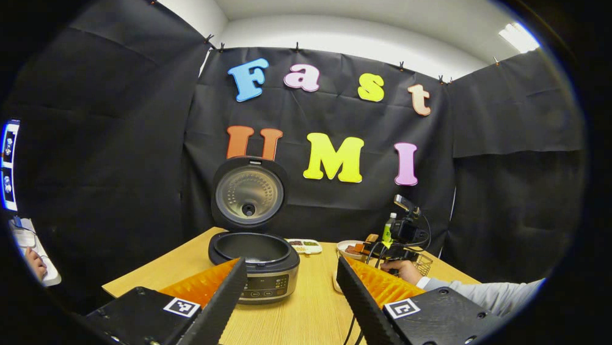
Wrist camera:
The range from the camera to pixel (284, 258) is 413 millimeters.
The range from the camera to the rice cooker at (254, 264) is 363 millimeters.
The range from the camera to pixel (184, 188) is 970 millimeters.
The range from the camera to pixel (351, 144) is 1050 millimeters.
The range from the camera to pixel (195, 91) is 997 millimeters.
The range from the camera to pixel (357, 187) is 1019 millimeters.
